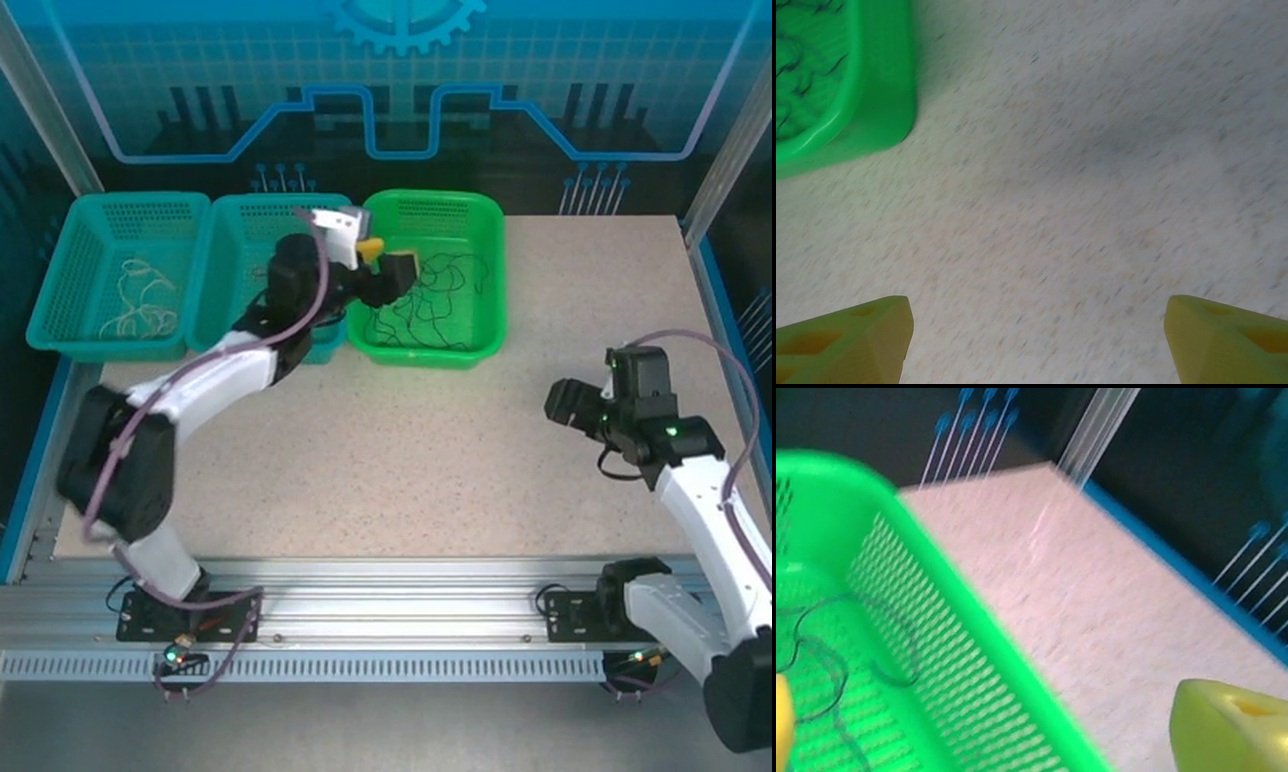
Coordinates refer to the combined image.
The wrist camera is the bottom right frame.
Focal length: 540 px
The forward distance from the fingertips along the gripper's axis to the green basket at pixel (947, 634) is 22 cm.
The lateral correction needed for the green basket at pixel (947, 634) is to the left.
